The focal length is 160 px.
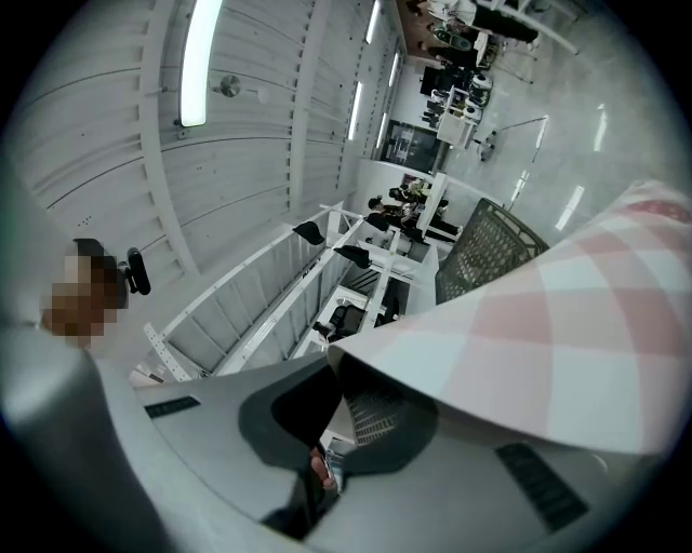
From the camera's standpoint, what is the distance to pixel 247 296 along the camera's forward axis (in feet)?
3.410

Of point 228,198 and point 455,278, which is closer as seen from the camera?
point 455,278

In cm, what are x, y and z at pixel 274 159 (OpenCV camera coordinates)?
(-97.6, -153.8, 180.6)

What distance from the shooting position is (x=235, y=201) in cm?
158.5

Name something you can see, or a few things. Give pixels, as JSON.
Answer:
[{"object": "checked cloth", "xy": [562, 325]}]

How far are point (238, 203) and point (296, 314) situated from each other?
1.586 meters

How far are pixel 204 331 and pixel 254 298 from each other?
1.409ft

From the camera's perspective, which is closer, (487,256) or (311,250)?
(487,256)

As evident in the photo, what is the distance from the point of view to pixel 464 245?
820 mm

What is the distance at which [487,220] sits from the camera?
2.122 ft

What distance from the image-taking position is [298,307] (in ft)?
3.314

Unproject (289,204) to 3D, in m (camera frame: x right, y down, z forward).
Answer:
(-0.964, -1.161, 2.507)

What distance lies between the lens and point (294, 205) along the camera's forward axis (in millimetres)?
2502

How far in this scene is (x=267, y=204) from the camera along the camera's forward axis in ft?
6.824

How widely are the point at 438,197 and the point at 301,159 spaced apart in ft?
6.321

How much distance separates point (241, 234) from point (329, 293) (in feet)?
4.609

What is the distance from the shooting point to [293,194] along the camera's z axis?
2.401m

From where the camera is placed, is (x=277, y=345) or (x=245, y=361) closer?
(x=245, y=361)
